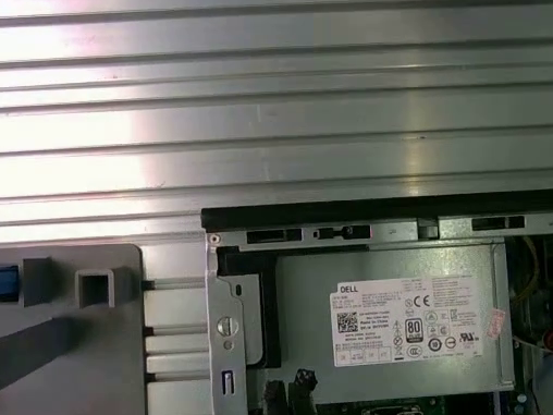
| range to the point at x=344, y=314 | 21.7 centimeters |
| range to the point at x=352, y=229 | 21.0 centimeters |
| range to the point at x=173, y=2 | 38.2 centimeters |
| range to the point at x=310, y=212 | 20.7 centimeters |
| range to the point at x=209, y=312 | 19.9 centimeters |
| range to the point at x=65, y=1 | 37.6 centimeters |
